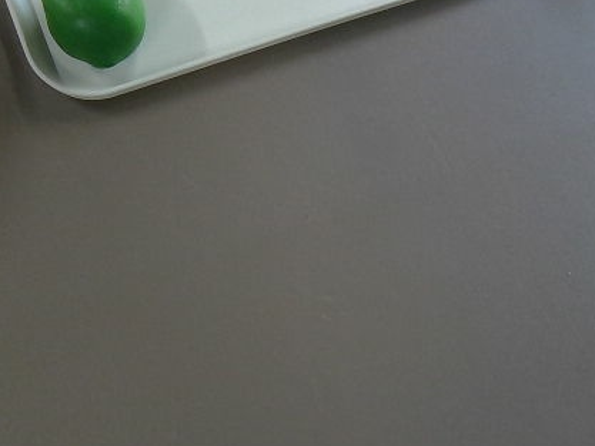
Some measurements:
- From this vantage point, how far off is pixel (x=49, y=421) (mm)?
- About 321 millimeters.
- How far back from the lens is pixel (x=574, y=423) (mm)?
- About 353 millimeters.
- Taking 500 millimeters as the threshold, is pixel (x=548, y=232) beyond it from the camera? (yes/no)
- No.
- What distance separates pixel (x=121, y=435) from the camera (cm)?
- About 32.4 centimeters.
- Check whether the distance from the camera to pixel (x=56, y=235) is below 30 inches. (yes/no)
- Yes.
